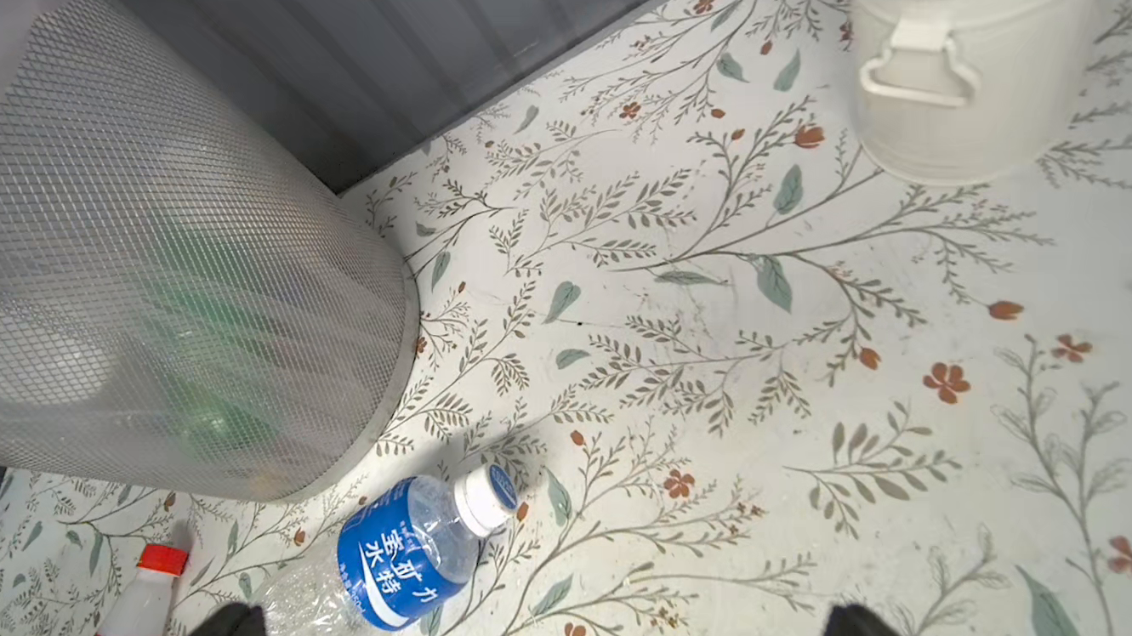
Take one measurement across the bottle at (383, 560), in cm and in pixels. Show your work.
Real span ≈ 5.9 cm
Edges: (352, 517), (422, 614)
Apparent span = √((422 − 352)² + (614 − 517)²) = 120 px
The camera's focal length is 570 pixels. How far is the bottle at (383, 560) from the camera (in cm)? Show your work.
Distance from the camera = focal length × real span ÷ apparent span = 570 × 5.9 ÷ 120 = 28.0 cm
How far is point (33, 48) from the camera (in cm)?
22.0
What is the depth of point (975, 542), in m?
0.227
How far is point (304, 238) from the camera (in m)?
0.347
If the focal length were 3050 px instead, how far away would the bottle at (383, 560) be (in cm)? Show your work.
Distance from the camera = focal length × real span ÷ apparent span = 3050 × 5.9 ÷ 120 = 150.0 cm
